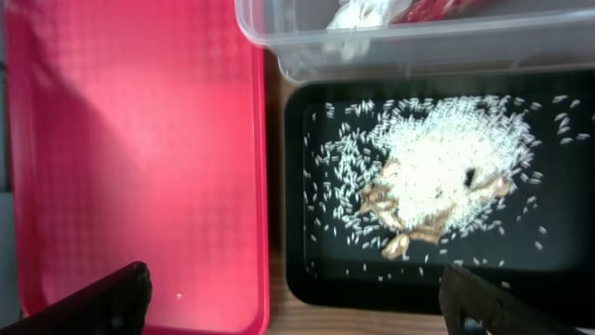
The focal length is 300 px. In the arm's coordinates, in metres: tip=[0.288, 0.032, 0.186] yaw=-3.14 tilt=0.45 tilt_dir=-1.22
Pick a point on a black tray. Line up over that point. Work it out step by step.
Black tray: at (548, 274)
Spot straight below the gripper: (328, 203)
Gap right in the picture: about 0.184 m
Gap up in the picture: about -0.054 m
Picture right, in the arm's axes = (cos(yaw), sin(yaw)) = (cos(-3.14), sin(-3.14)) = (-1.000, -0.002)
Picture up, in the arm's axes = (-sin(yaw), cos(yaw)) = (0.002, -1.000)
Move = gap right * picture right + gap up * picture up = 0.184 * (-1.000, -0.002) + (-0.054) * (0.002, -1.000) = (-0.184, 0.054) m
New position = tip + move = (0.288, 0.032) + (-0.184, 0.054) = (0.104, 0.086) m
Length of the move = sqrt((-0.184)^2 + 0.054^2) = 0.192 m
Lined up before moving (within 0.02 m)? 0.192 >= 0.02, so no
